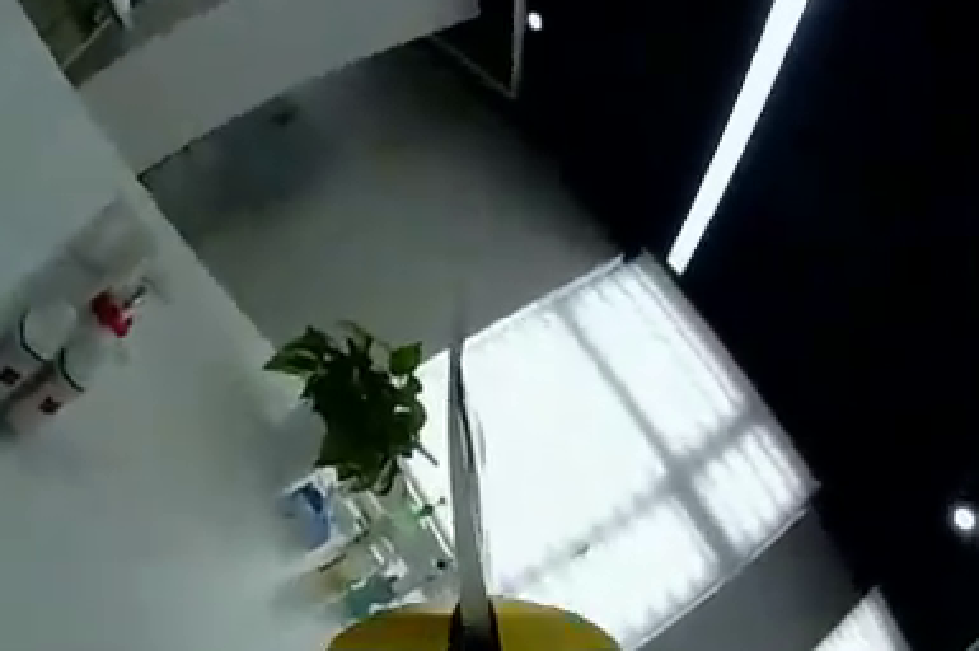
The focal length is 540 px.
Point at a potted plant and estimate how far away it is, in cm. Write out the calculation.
Position in the image: (359, 387)
Endpoints: (335, 338), (399, 466)
Apparent size = sqrt((399 - 335)^2 + (466 - 338)^2) = 143 px
Real size ≈ 30.9 cm
Distance = focal length * real size / apparent size = 540 * 30.9 / 143 = 116.7 cm
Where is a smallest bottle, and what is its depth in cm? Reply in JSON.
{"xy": [105, 324], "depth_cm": 31.9}
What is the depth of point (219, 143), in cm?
317.5
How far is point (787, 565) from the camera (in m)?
2.28
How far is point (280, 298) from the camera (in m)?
2.77
